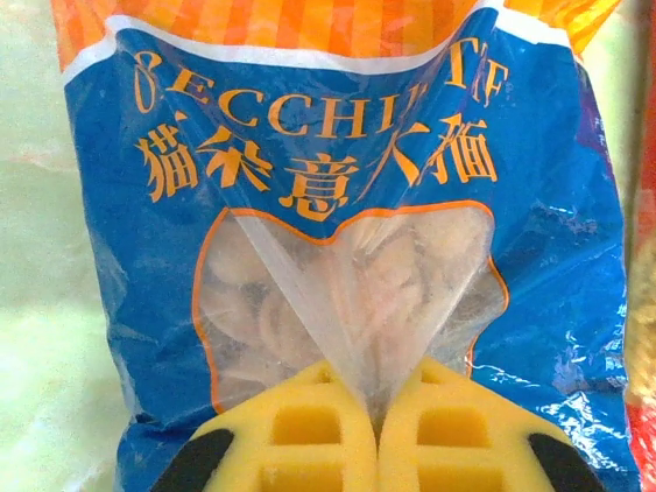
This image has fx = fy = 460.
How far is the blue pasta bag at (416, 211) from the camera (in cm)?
11.5
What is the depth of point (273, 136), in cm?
11.6
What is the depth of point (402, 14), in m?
0.140
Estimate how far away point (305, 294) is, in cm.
8.6
